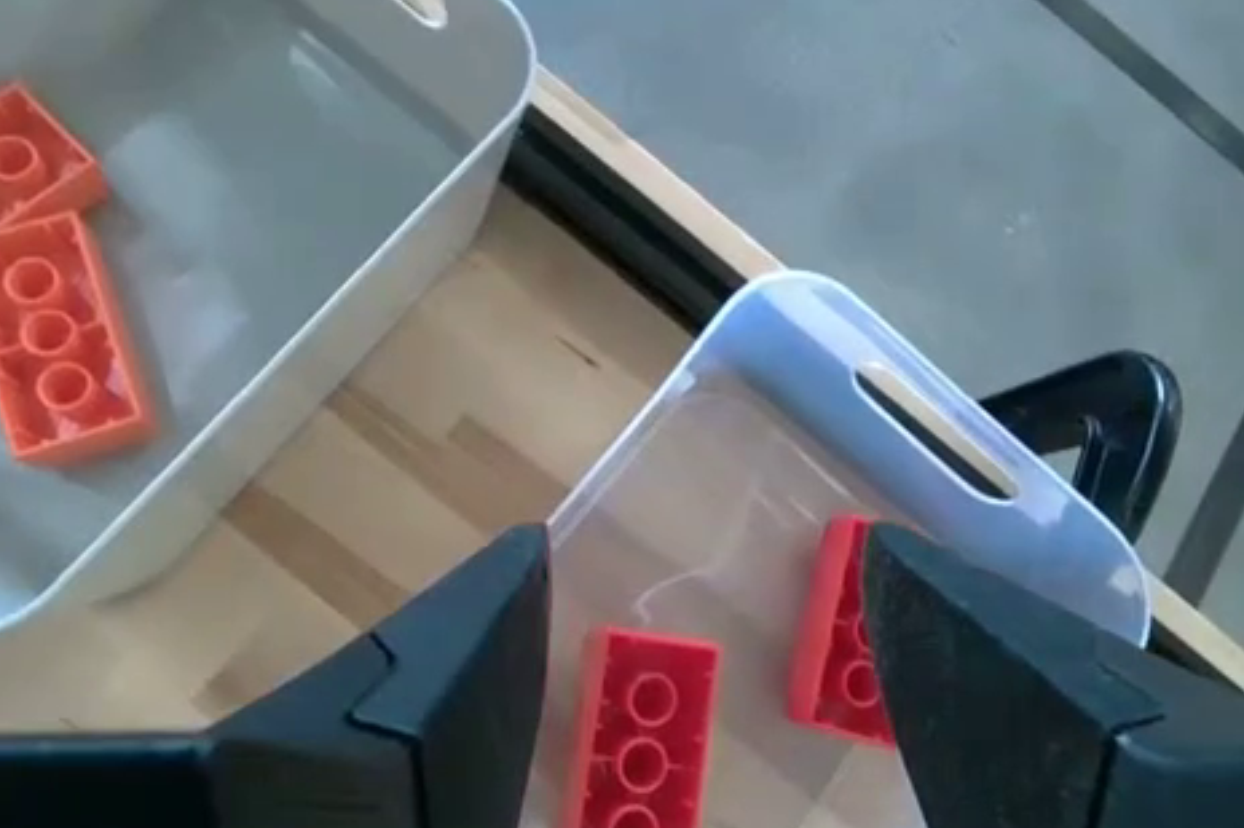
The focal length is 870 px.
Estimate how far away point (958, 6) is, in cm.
147.7
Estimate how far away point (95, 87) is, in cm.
27.0
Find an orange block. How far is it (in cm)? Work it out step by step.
Position in the image: (65, 379)
Endpoints: (15, 226), (90, 456)
Span in pixels = sqrt((90 - 15)^2 + (456 - 226)^2) = 242 px
Real span ≈ 6.7 cm
Distance = focal length * real span / span in pixels = 870 * 6.7 / 242 = 24.1 cm
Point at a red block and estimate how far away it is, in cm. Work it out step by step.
Position in the image: (644, 738)
Endpoints: (575, 756), (702, 773)
Span in pixels = sqrt((702 - 575)^2 + (773 - 756)^2) = 128 px
Real span ≈ 3.6 cm
Distance = focal length * real span / span in pixels = 870 * 3.6 / 128 = 24.5 cm
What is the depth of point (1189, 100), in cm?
155.8
